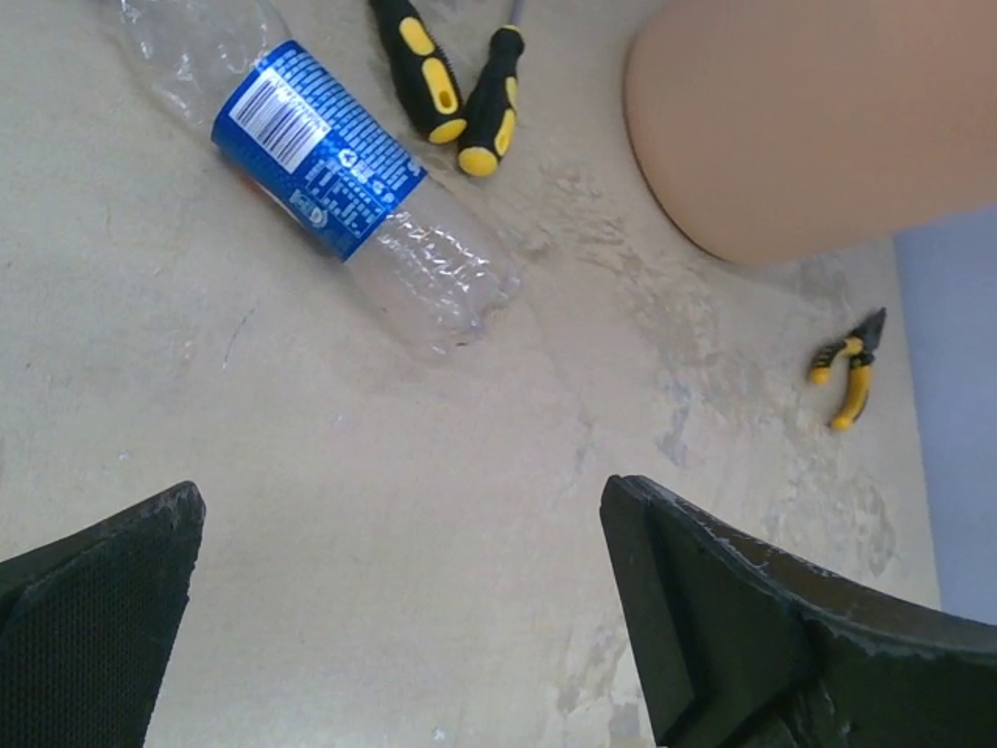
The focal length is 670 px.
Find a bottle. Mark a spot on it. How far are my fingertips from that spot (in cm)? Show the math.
Where the fingertips would meet: at (414, 488), depth ≈ 14.8 cm
Bottle: at (326, 131), depth ≈ 26.7 cm
Ahead = object depth - fingertip depth = 26.7 - 14.8 = 11.9 cm
Right of the fingertips ≈ -4.1 cm
Down from the fingertips ≈ -12.2 cm
Distance = sqrt(ahead^2 + right^2 + down^2) = sqrt(11.9^2 + (-4.1)^2 + (-12.2)^2) = 17.5 cm
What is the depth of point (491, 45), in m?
0.391
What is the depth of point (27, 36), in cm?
26.6
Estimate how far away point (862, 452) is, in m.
0.562
